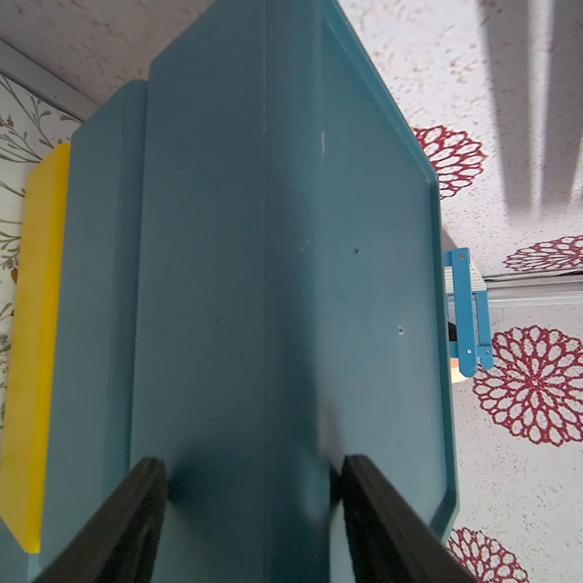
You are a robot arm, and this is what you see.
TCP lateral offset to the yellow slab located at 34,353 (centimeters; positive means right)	-11.7
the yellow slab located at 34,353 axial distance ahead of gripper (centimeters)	7.4
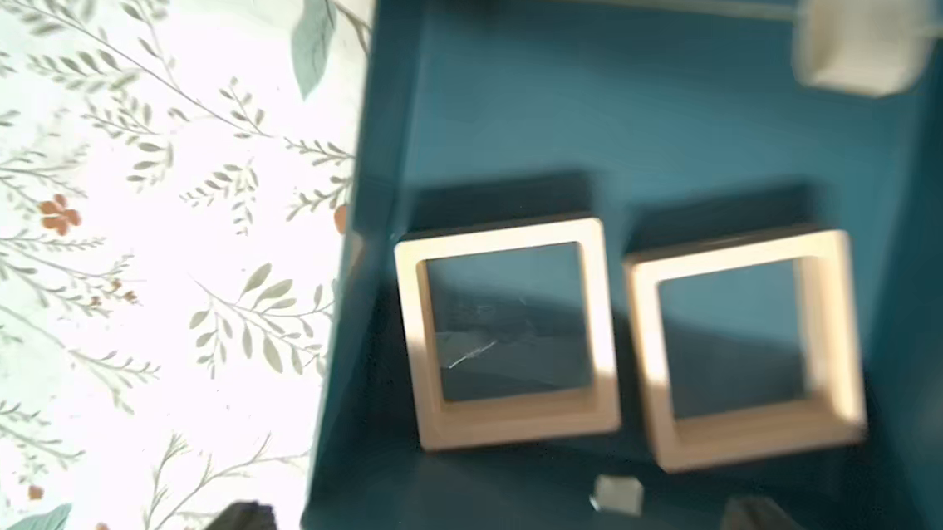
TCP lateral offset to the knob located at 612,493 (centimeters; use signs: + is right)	+3.3
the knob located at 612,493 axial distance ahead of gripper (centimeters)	6.2
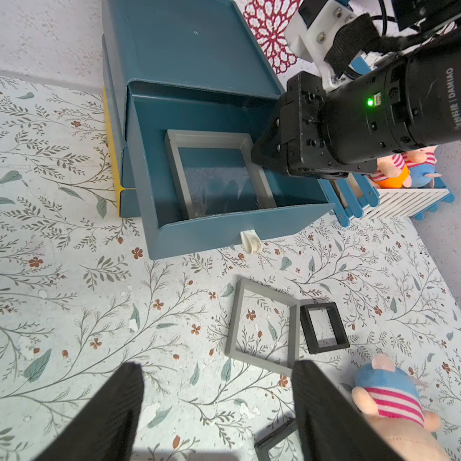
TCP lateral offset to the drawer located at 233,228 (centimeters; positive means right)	+0.8
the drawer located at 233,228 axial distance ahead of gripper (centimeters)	14.0
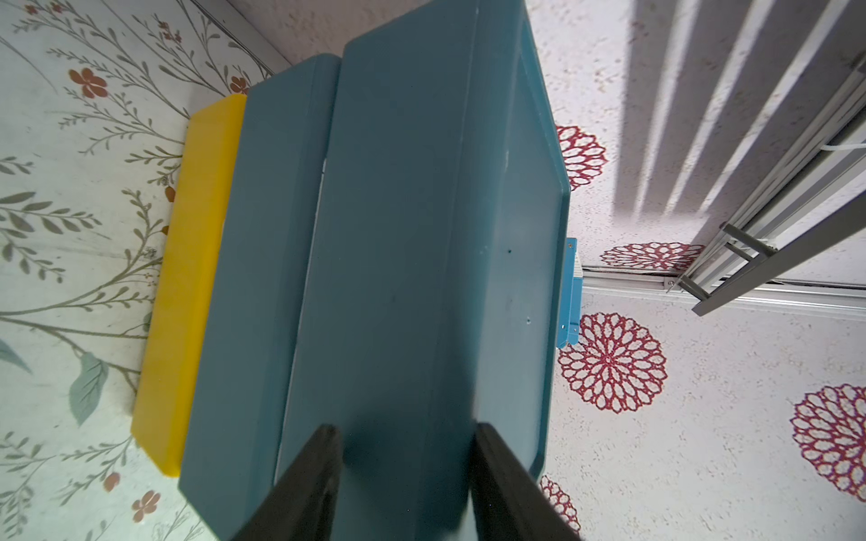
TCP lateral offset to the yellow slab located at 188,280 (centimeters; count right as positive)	-12.3
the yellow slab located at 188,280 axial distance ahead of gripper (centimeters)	8.4
